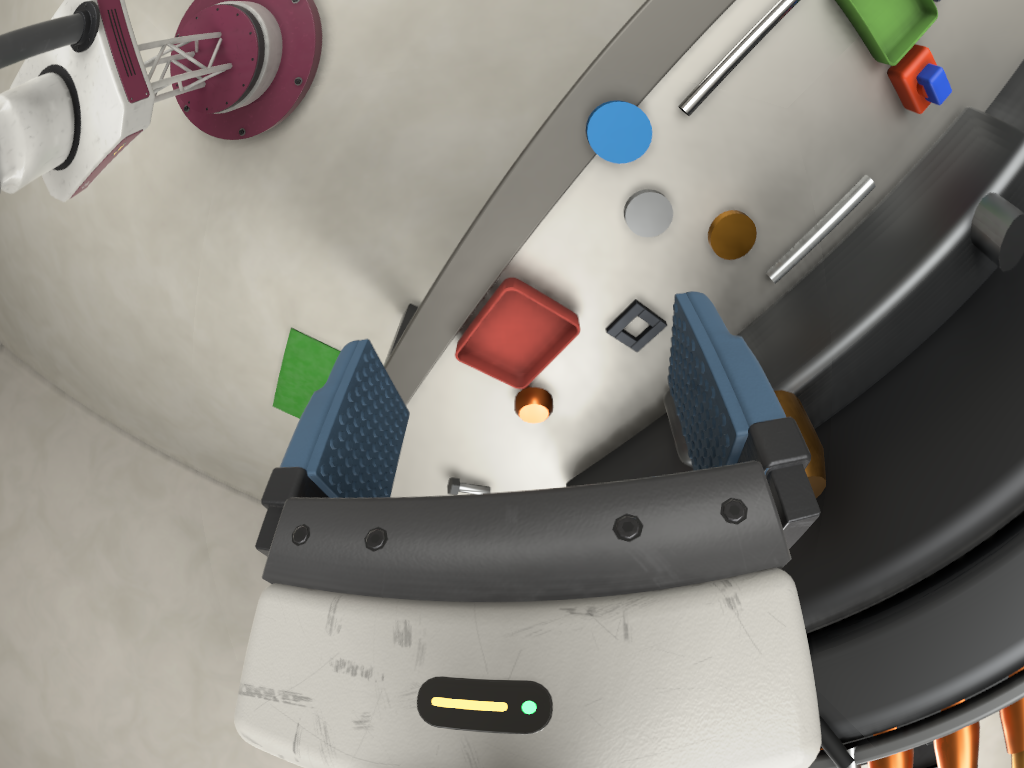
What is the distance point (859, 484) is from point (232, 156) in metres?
1.674

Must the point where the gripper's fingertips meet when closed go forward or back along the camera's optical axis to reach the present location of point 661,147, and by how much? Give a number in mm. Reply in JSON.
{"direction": "forward", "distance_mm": 152}

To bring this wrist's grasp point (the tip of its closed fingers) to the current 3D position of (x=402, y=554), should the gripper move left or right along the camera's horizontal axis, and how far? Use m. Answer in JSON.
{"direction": "left", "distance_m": 0.023}

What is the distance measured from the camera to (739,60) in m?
0.210

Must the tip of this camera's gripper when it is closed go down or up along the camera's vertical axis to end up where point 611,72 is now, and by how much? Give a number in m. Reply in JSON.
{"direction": "up", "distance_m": 0.227}

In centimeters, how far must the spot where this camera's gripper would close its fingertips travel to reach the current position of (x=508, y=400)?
37.8

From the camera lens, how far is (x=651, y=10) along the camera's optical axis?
0.647 feet

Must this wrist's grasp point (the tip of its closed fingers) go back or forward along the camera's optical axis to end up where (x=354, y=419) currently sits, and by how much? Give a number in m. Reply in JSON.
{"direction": "back", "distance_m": 0.020}

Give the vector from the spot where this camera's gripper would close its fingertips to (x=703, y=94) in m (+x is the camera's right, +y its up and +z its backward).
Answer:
(0.144, 0.217, -0.105)

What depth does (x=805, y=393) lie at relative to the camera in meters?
0.328

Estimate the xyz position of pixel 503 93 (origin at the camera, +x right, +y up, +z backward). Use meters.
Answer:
(-0.023, 0.783, -0.905)

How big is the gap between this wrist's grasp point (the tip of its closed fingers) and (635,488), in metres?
0.074

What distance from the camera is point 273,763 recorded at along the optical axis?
1.532m

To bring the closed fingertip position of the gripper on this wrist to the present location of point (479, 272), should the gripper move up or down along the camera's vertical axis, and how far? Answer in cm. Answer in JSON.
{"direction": "up", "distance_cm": 9.7}

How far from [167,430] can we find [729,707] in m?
3.234

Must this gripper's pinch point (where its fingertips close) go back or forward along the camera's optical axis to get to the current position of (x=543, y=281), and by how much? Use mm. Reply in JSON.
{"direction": "forward", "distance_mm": 254}

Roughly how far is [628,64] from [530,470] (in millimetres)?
544

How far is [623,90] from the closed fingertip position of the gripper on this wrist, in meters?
0.260

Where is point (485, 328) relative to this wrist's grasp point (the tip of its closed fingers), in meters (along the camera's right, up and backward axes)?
(-0.032, 0.051, -0.294)

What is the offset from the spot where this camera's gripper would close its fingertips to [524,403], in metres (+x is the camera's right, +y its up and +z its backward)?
(0.011, -0.031, -0.351)
